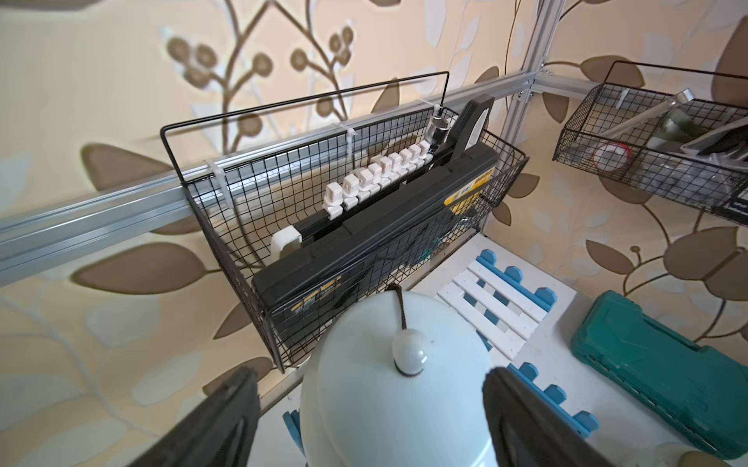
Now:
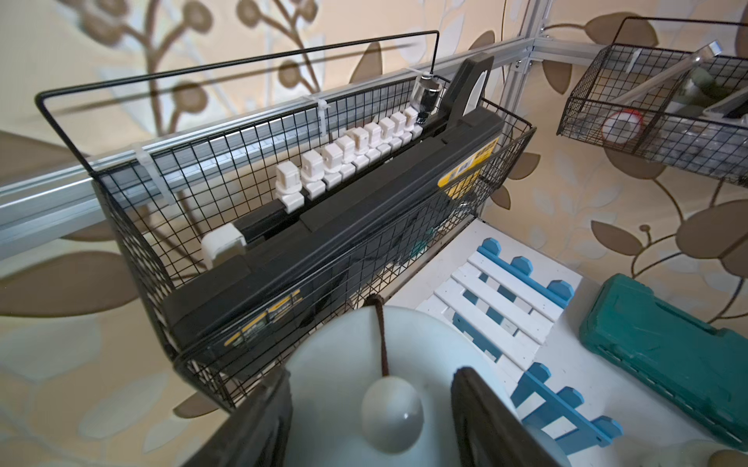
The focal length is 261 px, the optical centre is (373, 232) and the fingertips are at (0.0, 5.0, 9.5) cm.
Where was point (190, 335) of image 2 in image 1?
[274, 299]
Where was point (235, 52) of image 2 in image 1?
[287, 90]
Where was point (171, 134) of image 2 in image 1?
[233, 152]
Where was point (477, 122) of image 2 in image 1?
[476, 155]
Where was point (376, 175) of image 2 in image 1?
[398, 194]
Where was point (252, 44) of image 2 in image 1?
[299, 83]
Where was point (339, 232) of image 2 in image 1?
[372, 235]
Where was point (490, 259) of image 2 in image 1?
[486, 267]
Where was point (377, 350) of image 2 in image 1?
[398, 319]
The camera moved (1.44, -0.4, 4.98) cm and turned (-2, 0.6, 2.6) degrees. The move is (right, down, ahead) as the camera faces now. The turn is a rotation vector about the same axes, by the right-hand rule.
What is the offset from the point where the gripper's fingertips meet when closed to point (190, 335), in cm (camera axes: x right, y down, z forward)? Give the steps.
In image 1: (274, 299)
Lens distortion: small
Corrected for the turn = (274, 299) rotated by (2, -0.6, -2.6) degrees = (275, 294)
Shift in x = 275 − 190 = 85 px
Pixels from centre = 275 − 373 = -98 px
Depth = (focal length × move right − pixels from centre × move ahead) ÷ shift = (261 × 1.44 − (-98) × 4.98) ÷ 85 = (375.84 − (-488.04)) ÷ 85 = 863.88 ÷ 85 = 10.2 cm
Right of the camera ≈ -7.2 cm
Down from the camera ≈ 3.8 cm
From the fingertips = (right, down, depth) − fingertips = (-7.2, 3.8, 10.2) − (0.0, 5.0, 9.5) = (-7.2, -1.2, 0.7) cm
Would the fingertips close on that exact spot? no
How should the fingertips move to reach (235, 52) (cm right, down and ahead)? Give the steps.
In image 1: (287, 90)
Lens distortion: small
Corrected for the turn = (287, 90) rotated by (2, -0.6, -2.6) degrees = (276, 82)
Shift in x = 276 − 235 = 41 px
Pixels from centre = 276 − 373 = -97 px
Depth = (focal length × move right − pixels from centre × move ahead) ÷ shift = (261 × 1.44 − (-97) × 4.98) ÷ 41 = (375.84 − (-483.06)) ÷ 41 = 858.9 ÷ 41 = 20.9 cm
Right of the camera ≈ -11.0 cm
Down from the camera ≈ -13.5 cm
From the fingertips = (right, down, depth) − fingertips = (-11.0, -13.5, 20.9) − (0.0, 5.0, 9.5) = (-11.0, -18.5, 11.4) cm
Would the fingertips close on that exact spot? no
